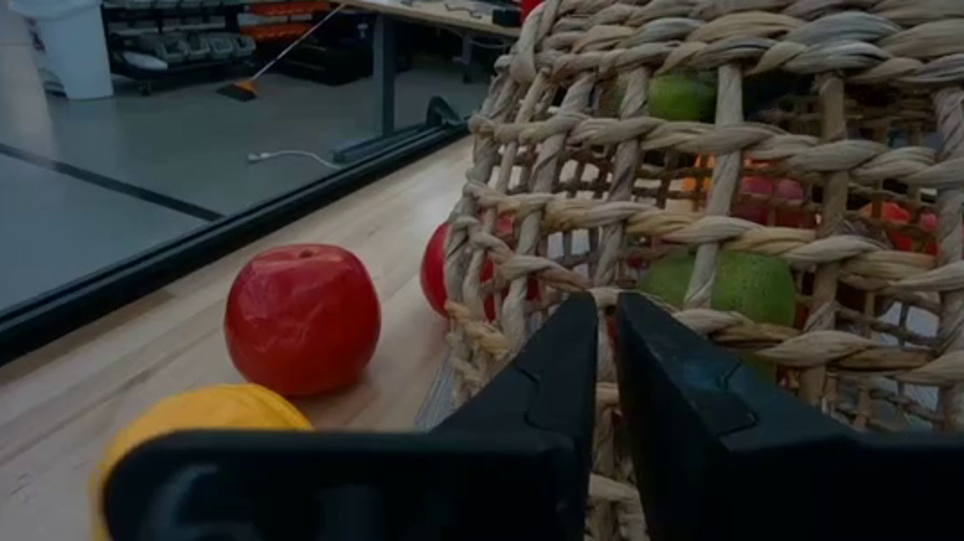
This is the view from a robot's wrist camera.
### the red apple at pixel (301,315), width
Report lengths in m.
0.079 m

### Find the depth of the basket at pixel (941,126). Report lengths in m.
The camera is 0.105 m from the basket at pixel (941,126).

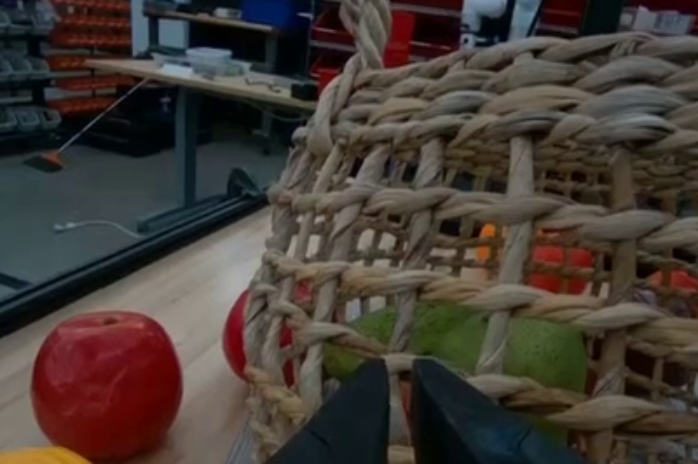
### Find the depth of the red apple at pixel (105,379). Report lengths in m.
The camera is 0.298 m from the red apple at pixel (105,379).

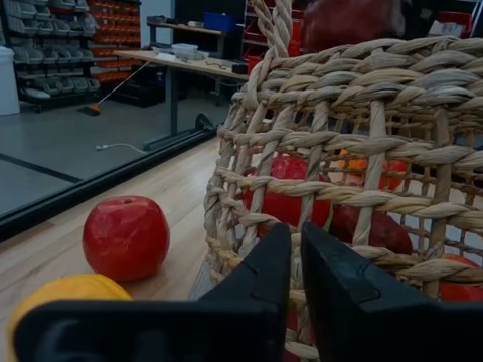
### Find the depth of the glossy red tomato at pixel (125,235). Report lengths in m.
The camera is 0.296 m from the glossy red tomato at pixel (125,235).

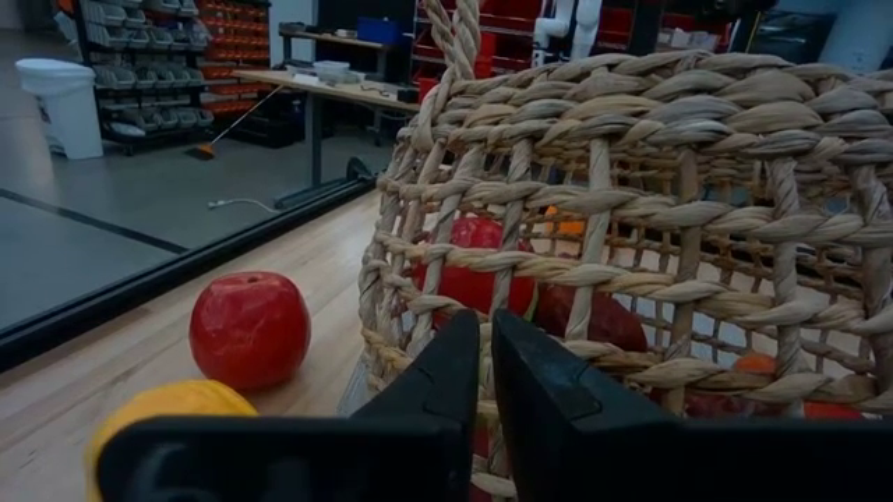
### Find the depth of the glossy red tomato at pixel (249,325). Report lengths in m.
The camera is 0.297 m from the glossy red tomato at pixel (249,325).

